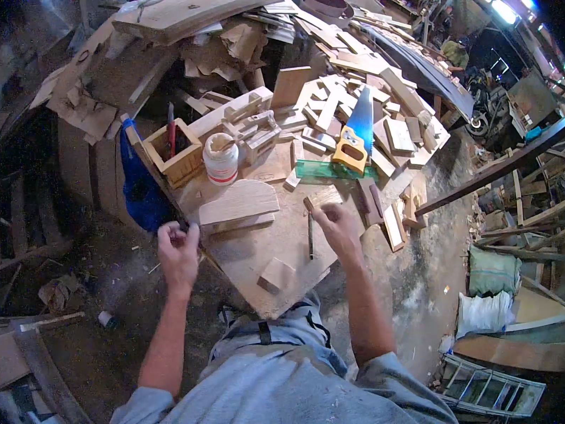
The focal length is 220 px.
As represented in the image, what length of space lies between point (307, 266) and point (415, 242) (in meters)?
1.618

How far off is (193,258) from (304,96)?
2.084ft

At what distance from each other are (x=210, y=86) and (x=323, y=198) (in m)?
0.673

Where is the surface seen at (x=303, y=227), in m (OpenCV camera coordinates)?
(0.053, 0.038, 0.541)

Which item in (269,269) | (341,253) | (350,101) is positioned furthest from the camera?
(350,101)

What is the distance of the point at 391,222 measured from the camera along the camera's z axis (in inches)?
62.02

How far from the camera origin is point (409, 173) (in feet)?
2.202

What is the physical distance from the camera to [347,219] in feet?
1.322

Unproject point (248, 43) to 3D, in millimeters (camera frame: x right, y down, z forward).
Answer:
(-134, -715, 705)

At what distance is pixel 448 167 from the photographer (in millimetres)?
2104

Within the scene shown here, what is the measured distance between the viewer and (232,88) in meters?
0.827

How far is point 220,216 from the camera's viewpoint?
41.8 cm

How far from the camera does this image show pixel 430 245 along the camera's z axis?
170.0 centimetres

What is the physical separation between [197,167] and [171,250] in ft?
0.841

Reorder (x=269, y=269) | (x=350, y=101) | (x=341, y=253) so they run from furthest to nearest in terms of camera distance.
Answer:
(x=350, y=101) > (x=269, y=269) > (x=341, y=253)

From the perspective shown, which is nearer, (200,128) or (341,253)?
(341,253)

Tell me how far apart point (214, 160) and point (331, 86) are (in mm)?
555

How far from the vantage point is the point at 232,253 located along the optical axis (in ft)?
1.610

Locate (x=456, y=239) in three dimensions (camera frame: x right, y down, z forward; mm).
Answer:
(1863, 269, 1759)

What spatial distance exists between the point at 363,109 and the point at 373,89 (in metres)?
0.146

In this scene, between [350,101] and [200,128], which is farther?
[350,101]

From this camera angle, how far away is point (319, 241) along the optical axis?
21.14 inches

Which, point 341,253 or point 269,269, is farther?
point 269,269
